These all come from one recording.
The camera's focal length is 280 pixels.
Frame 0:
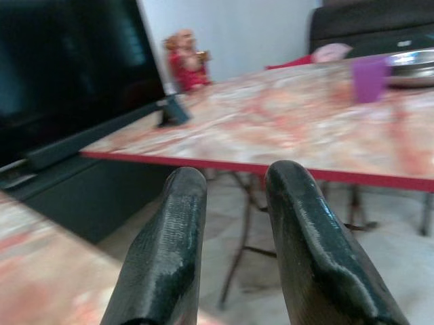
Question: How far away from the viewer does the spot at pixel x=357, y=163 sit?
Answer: About 403 mm.

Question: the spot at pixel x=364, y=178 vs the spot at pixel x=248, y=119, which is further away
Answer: The spot at pixel x=248, y=119.

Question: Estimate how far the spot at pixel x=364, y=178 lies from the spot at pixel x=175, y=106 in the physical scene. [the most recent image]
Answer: About 598 mm.

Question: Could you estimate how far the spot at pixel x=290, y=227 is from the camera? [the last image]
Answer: About 70 mm.

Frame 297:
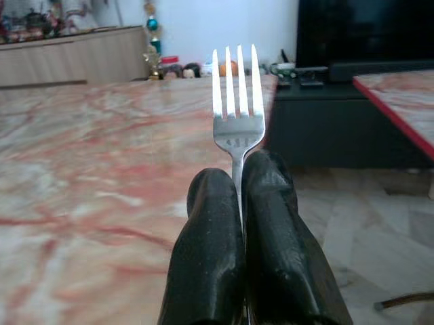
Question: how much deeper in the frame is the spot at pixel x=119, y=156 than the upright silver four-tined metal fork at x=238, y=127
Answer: About 301 mm.

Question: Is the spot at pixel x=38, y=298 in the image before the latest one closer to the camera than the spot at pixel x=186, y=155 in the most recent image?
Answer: Yep.

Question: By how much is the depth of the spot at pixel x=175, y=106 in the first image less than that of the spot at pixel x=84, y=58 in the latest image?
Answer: 246 mm.

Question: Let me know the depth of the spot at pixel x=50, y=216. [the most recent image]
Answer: About 302 mm.

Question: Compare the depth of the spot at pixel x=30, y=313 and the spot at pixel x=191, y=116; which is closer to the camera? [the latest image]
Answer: The spot at pixel x=30, y=313.

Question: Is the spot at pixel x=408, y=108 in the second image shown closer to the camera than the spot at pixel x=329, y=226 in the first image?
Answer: Nope.

